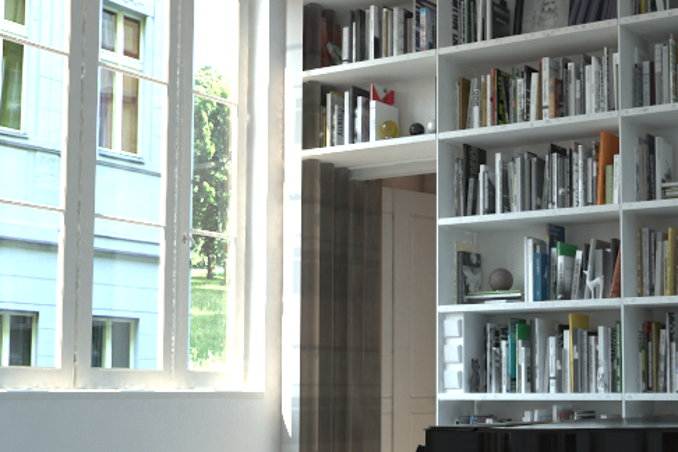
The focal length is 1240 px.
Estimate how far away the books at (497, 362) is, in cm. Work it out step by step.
Edges: (497, 324), (498, 393)
True size ≈ 29.5 cm
Apparent size = √((498 − 497)² + (393 − 324)²) = 69 px
Depth = focal length × true size / apparent size = 1240 × 29.5 / 69 = 530.1 cm
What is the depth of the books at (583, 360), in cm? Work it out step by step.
Edges: (585, 328), (585, 392)
True size ≈ 26.2 cm
Apparent size = 392 − 328 = 64 px
Depth = focal length × true size / apparent size = 1240 × 26.2 / 64 = 507.6 cm
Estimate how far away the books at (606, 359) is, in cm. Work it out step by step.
Edges: (605, 326), (605, 392)
True size ≈ 26.8 cm
Apparent size = 392 − 326 = 66 px
Depth = focal length × true size / apparent size = 1240 × 26.8 / 66 = 503.5 cm
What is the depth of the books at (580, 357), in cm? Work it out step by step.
Edges: (578, 313), (580, 392)
True size ≈ 32.4 cm
Apparent size = √((580 − 578)² + (392 − 313)²) = 79 px
Depth = focal length × true size / apparent size = 1240 × 32.4 / 79 = 508.6 cm
